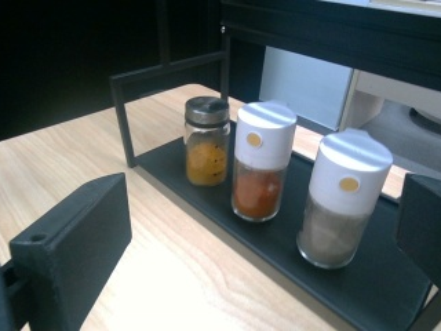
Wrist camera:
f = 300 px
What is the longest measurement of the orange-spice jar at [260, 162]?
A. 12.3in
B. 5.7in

B.

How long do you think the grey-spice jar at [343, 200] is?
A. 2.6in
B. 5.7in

B.

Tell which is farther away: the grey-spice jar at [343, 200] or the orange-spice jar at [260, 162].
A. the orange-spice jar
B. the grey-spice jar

A.

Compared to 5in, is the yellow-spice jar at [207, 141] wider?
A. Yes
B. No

B.

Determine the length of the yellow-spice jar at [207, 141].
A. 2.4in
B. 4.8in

B.

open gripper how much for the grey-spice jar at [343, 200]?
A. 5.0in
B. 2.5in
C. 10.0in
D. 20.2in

B.

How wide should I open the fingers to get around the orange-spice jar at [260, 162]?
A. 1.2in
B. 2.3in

B.

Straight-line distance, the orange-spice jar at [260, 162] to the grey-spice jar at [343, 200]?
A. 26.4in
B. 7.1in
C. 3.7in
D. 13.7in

C.

